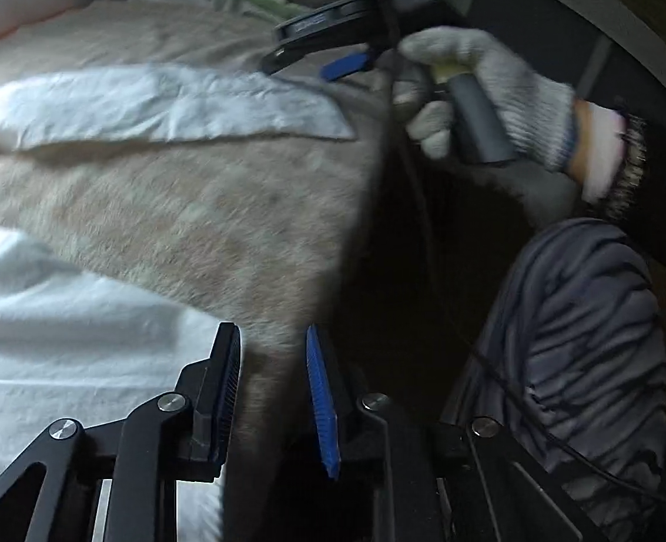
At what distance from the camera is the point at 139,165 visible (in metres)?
0.182

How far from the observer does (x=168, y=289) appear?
148 millimetres

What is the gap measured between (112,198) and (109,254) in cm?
3.8

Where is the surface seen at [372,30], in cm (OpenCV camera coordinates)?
(3.2, -15.4, 19.7)

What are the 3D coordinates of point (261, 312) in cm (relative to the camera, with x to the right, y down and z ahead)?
(-3.2, 1.9, 16.1)

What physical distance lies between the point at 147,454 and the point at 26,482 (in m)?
0.029

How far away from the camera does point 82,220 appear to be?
148mm

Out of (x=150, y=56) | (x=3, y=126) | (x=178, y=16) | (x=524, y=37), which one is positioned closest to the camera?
(x=3, y=126)

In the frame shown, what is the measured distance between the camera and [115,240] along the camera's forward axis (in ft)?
0.492

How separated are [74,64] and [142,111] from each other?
0.454ft

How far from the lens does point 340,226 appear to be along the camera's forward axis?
0.211m

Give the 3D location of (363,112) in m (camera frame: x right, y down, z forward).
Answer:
(0.032, -0.147, 0.316)

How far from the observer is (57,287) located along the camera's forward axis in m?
0.121

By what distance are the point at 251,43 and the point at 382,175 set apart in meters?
0.228

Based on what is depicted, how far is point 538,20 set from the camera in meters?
0.864

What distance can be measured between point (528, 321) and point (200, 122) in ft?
0.835

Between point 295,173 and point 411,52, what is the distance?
113 millimetres

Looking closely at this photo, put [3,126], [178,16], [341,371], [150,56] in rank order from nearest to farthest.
[341,371] → [3,126] → [150,56] → [178,16]

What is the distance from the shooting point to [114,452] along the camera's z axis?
0.199 ft

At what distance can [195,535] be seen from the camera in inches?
3.57

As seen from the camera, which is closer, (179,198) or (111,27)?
(179,198)

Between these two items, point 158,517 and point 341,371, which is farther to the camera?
point 341,371

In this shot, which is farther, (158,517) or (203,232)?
(203,232)
